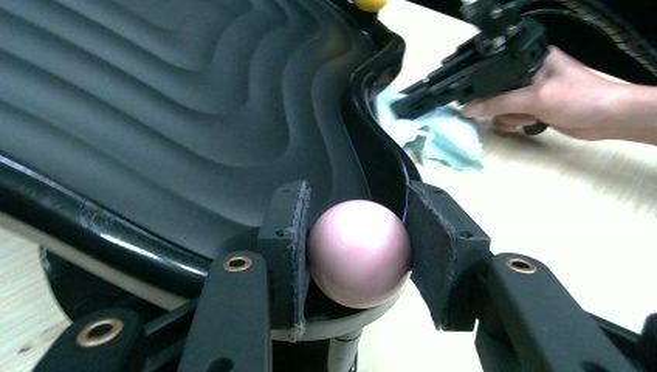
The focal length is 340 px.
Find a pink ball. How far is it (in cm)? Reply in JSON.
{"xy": [358, 251], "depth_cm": 8.9}
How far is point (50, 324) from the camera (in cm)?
20.6
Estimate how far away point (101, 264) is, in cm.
8.5
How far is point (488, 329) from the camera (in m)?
0.070
